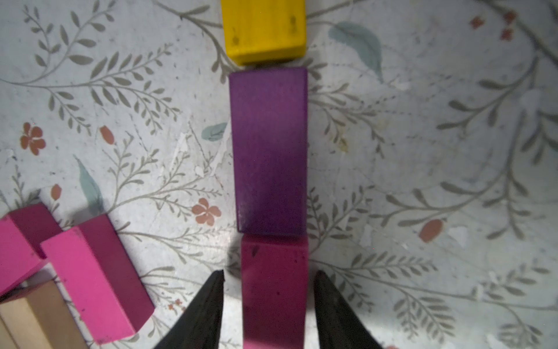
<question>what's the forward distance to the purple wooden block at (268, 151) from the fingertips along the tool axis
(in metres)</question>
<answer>roughly 0.006 m</answer>
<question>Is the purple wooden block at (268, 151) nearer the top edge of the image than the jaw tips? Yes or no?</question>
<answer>yes</answer>
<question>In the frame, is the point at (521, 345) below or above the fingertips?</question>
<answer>below</answer>
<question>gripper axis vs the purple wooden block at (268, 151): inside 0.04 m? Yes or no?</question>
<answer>no</answer>
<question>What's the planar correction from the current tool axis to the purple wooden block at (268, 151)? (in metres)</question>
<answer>0.001 m left / 0.061 m up</answer>
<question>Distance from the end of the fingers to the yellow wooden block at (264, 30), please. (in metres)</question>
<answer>roughly 0.099 m</answer>
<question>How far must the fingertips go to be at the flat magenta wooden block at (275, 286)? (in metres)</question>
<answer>roughly 0.015 m</answer>
